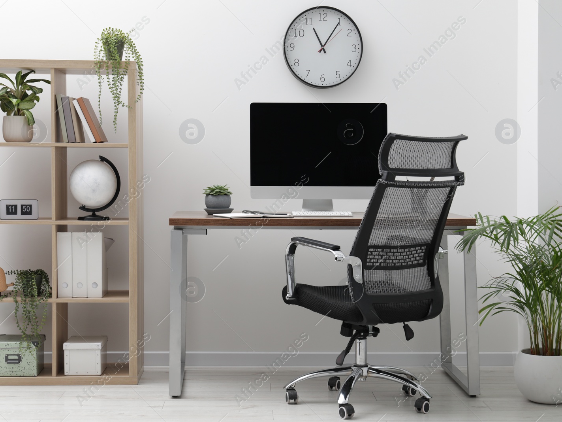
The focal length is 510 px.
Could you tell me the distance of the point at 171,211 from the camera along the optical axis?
3095 millimetres

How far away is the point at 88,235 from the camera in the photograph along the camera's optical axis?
2.77 metres

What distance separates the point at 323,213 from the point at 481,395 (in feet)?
4.11

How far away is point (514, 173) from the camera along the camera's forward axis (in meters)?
3.18

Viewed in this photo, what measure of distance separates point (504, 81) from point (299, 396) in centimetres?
224

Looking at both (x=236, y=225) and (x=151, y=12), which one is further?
(x=151, y=12)

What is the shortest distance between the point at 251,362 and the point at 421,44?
7.27 feet

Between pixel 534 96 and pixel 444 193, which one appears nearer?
pixel 444 193

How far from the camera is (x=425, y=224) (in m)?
2.24

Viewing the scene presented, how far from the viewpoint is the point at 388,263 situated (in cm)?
222

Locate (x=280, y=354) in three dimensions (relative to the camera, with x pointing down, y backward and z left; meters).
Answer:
(0.88, -3.14, 0.01)

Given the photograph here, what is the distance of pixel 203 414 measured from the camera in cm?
237

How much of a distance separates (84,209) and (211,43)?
4.09ft

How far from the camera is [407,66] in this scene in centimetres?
314

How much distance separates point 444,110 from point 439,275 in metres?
1.02

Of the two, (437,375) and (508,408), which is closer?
(508,408)

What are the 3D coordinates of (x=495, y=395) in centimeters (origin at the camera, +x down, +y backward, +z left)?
(96, -267, -112)

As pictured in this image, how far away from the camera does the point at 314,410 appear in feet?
7.98

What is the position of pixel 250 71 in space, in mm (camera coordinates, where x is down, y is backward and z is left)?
(-852, -3104, 189)

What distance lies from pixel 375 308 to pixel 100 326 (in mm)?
1772

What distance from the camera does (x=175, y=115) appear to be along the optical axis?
10.1ft
